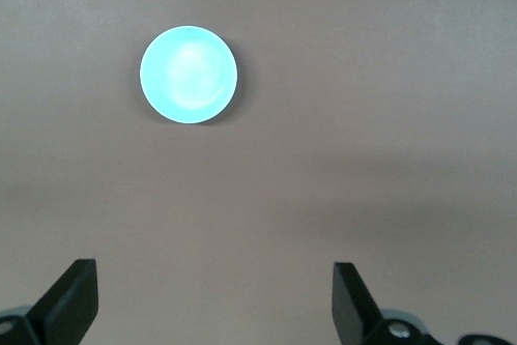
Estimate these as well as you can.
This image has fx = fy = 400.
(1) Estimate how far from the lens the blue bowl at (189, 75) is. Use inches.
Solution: 20.9in
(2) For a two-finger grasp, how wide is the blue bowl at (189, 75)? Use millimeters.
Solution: 123mm
